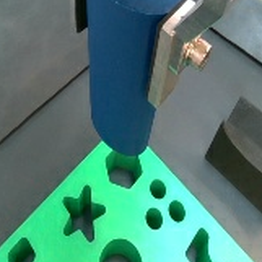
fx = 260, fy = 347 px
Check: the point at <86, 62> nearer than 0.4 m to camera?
No.
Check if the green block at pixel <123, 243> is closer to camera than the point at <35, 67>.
Yes.
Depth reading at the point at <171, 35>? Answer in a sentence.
That's 0.118 m.
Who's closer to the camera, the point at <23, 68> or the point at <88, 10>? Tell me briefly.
Looks like the point at <88, 10>.
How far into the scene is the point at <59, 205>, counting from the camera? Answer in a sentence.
It's roughly 0.327 m from the lens.
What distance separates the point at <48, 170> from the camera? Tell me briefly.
Roughly 0.399 m.
